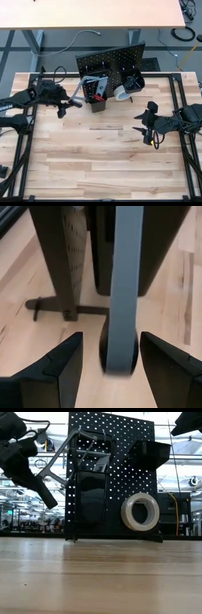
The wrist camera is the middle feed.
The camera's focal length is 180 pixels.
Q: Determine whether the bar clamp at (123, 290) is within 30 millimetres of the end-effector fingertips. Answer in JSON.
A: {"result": false}
